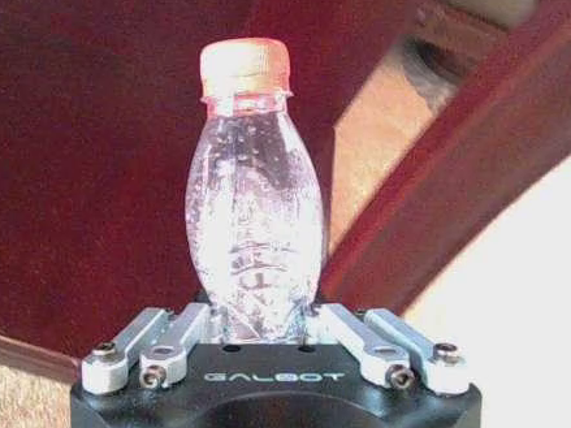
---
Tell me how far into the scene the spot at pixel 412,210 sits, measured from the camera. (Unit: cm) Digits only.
35.5

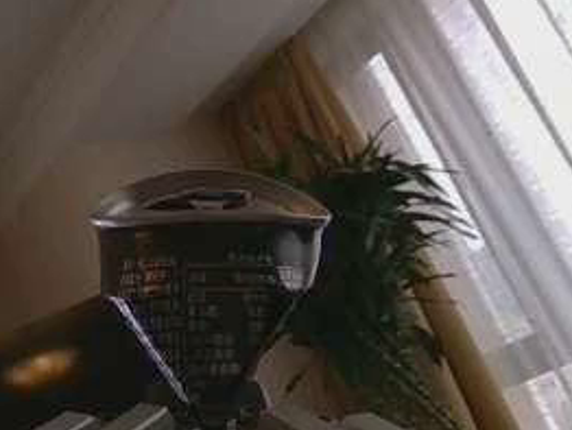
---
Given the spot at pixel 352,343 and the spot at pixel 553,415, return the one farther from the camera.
spot at pixel 553,415

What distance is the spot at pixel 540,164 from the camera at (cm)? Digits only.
269.7

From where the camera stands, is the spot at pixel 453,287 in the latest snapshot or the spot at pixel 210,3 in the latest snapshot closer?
spot at pixel 210,3 in the latest snapshot

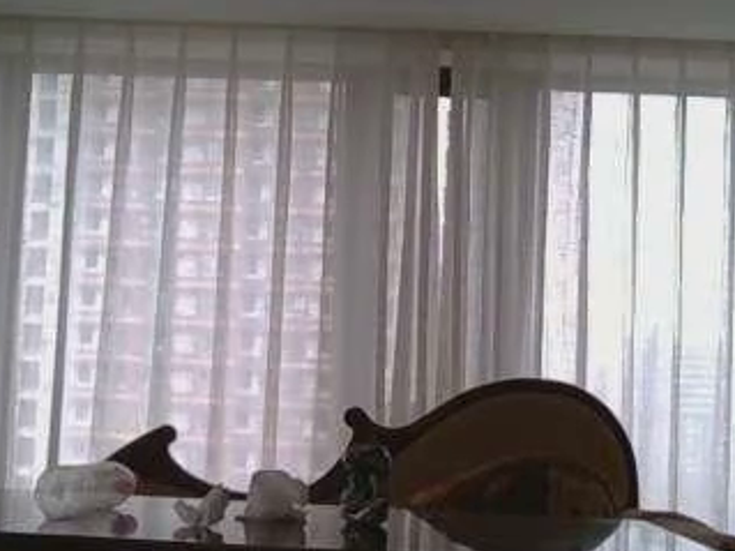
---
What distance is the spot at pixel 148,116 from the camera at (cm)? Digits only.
332.5

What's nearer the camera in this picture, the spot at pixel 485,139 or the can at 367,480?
can at 367,480

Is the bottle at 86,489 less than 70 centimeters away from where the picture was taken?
no

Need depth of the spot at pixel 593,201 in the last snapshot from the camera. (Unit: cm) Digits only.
328.4

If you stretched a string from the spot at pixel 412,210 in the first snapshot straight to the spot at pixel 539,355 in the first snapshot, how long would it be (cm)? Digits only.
64.1

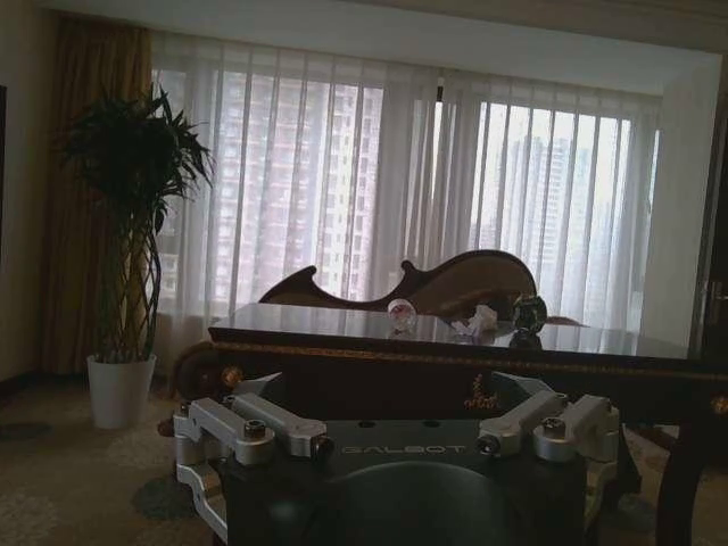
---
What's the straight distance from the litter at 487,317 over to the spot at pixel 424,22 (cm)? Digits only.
186.9

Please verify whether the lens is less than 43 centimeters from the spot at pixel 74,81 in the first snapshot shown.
no

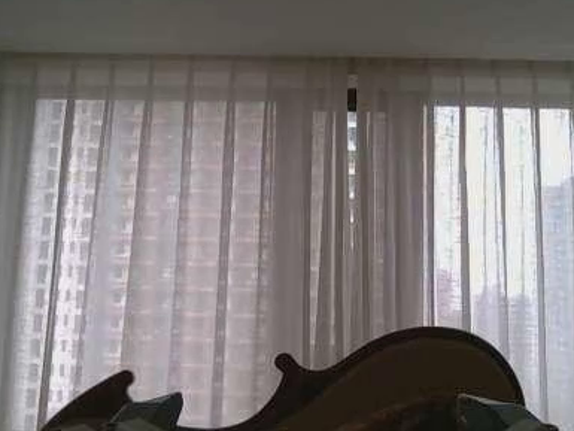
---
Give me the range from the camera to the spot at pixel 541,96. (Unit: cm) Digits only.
278.5

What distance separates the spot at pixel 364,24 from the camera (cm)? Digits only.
236.6

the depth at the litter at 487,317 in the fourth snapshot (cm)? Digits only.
116.0

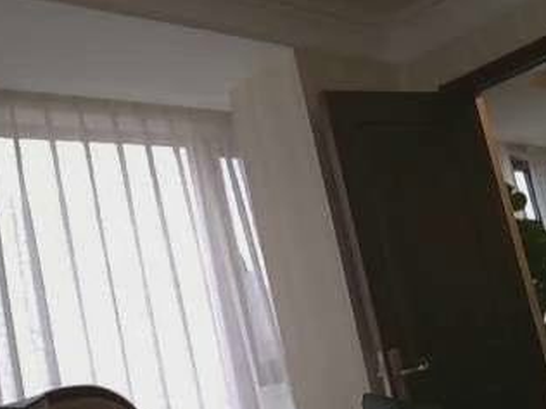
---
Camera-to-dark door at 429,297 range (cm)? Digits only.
264.7

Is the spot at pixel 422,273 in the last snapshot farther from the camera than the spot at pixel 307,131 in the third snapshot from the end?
no

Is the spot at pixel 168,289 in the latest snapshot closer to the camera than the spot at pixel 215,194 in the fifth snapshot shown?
no

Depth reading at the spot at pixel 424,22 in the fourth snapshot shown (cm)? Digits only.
234.3

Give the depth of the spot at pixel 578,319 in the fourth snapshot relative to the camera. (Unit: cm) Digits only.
318.4

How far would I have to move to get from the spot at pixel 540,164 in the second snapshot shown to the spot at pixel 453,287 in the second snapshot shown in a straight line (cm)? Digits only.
52.1

